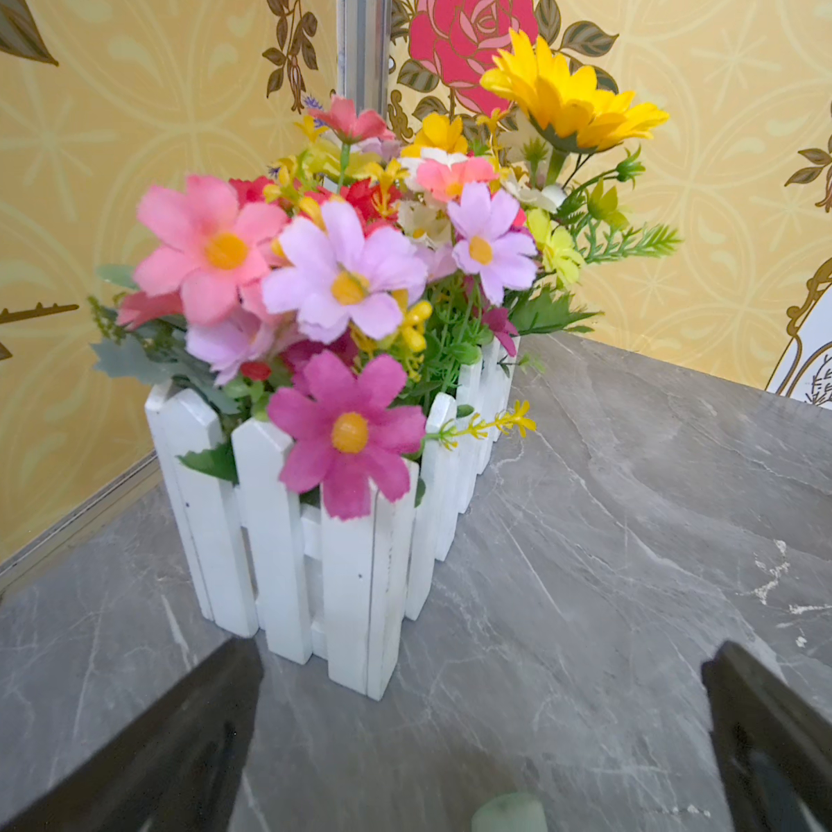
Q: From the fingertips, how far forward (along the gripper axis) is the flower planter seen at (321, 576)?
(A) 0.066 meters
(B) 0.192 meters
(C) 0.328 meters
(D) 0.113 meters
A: (A) 0.066 meters
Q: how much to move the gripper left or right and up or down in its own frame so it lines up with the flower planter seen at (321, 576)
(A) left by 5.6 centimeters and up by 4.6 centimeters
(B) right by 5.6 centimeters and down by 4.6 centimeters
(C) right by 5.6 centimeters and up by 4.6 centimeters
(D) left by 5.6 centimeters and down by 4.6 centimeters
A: (D) left by 5.6 centimeters and down by 4.6 centimeters
